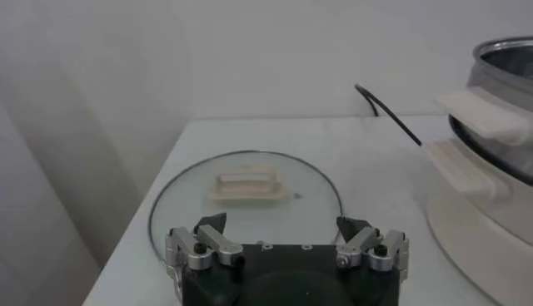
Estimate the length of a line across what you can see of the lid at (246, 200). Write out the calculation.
Real span ≈ 28.0 cm
Opposite edges: (152, 208), (337, 193)
Span in the image = √((337 − 152)² + (208 − 193)²) = 186 px
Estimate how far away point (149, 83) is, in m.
0.60
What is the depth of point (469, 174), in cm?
25.4
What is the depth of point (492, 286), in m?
0.27
